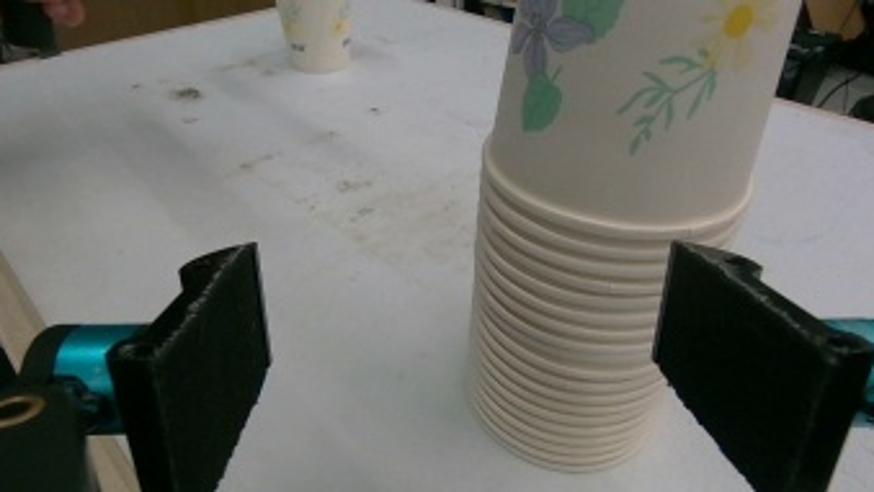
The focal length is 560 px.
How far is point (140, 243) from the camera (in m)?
0.294
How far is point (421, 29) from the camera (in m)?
0.574
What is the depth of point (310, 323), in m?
0.249
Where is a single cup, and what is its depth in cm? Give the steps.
Pixel: (315, 34)
Endpoints: (284, 37), (349, 37)
Apparent span = 349 - 284 = 65 px
Physical span ≈ 5.4 cm
Depth = focal length * physical span / apparent span = 560 * 5.4 / 65 = 46.5 cm
